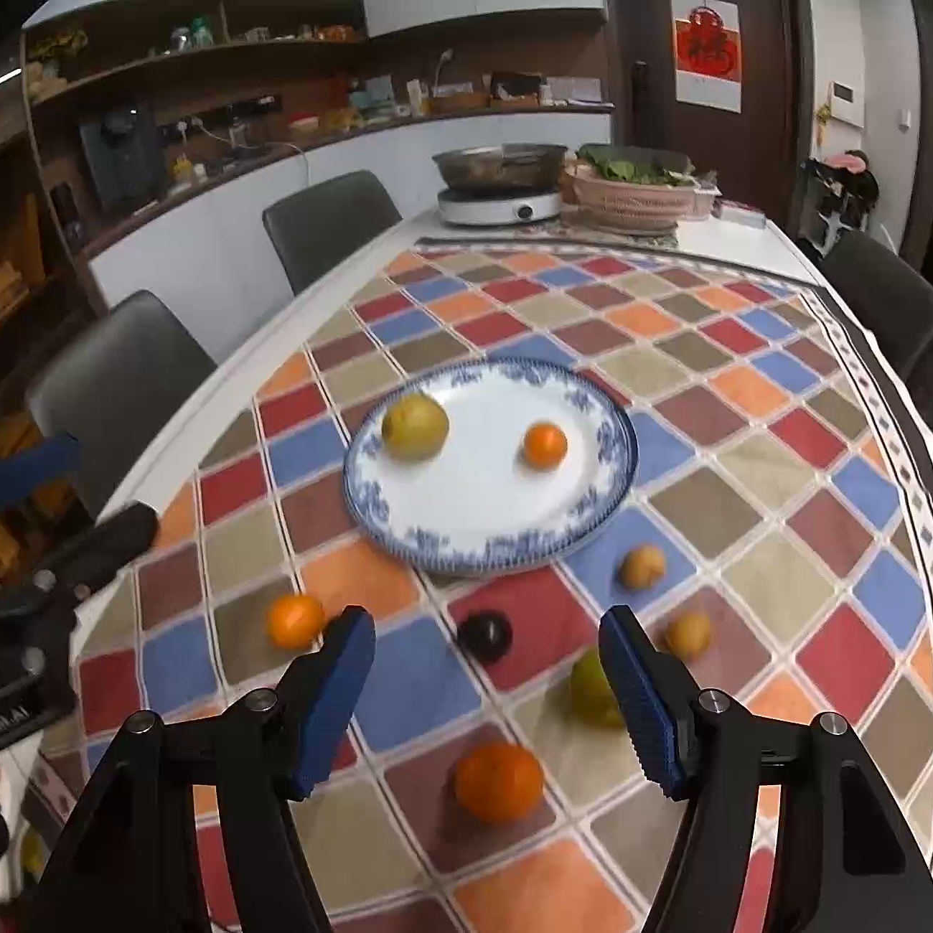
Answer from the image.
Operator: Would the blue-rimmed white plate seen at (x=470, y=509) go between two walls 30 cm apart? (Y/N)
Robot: Y
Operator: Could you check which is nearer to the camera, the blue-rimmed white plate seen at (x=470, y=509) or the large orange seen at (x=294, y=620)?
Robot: The large orange sits closer.
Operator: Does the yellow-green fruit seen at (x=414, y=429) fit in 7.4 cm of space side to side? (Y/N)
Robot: Y
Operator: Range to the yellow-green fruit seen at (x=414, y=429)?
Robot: The camera is 30.6 cm from the yellow-green fruit seen at (x=414, y=429).
